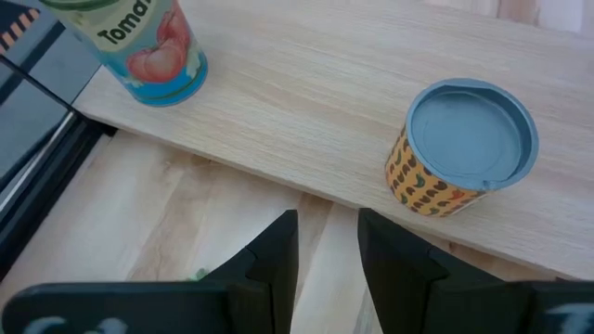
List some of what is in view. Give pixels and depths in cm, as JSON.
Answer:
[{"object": "mid-board can", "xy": [461, 147], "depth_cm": 15.7}]

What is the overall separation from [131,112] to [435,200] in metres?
0.230

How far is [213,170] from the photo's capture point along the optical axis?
264mm

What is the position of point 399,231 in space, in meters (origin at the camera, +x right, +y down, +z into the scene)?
(0.028, 0.017, 0.085)

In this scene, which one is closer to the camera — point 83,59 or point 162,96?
point 162,96

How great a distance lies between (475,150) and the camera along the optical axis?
15.6 centimetres

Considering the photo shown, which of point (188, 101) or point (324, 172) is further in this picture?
point (188, 101)

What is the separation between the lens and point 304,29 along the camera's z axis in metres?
0.259

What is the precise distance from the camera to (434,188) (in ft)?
0.509

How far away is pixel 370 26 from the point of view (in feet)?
0.841

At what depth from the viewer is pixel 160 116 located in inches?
9.26

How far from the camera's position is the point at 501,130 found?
0.522ft

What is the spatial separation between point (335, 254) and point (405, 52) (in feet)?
0.564

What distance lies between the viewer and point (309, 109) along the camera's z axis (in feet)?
0.751

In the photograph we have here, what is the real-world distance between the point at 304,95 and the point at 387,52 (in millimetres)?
78

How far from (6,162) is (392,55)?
1.116 feet

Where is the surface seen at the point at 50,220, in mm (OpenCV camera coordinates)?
(-214, 43, 255)

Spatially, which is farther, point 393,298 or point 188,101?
point 188,101
